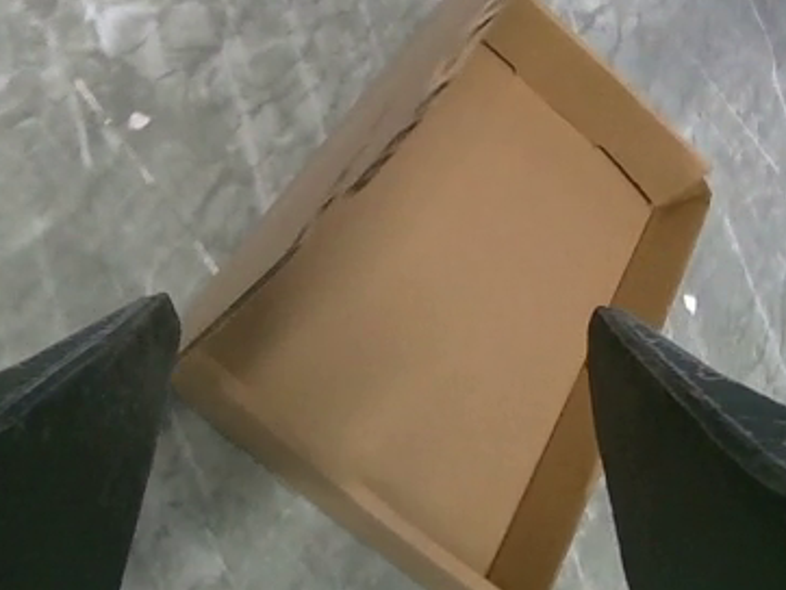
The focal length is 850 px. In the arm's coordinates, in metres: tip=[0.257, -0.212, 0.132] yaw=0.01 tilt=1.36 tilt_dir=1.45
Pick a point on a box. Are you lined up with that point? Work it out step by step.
Box: at (383, 345)
Spot straight below the gripper: (180, 438)
Error right in the picture ~ 0.064 m
Error up in the picture ~ 0.037 m
Picture right, in the arm's axes = (cos(yaw), sin(yaw)) = (cos(0.01), sin(0.01)) = (1.000, 0.010)
Picture up, in the arm's axes = (-sin(yaw), cos(yaw)) = (-0.010, 1.000)
Move = error right * picture right + error up * picture up = 0.064 * (1.000, 0.010) + 0.037 * (-0.010, 1.000) = (0.064, 0.038) m
New position = tip + move = (0.257, -0.212) + (0.064, 0.038) = (0.321, -0.174) m
Length of the move = sqrt(0.064**2 + 0.038**2) = 0.074 m
Lined up (within 0.02 m)? 0.074 >= 0.02, so no
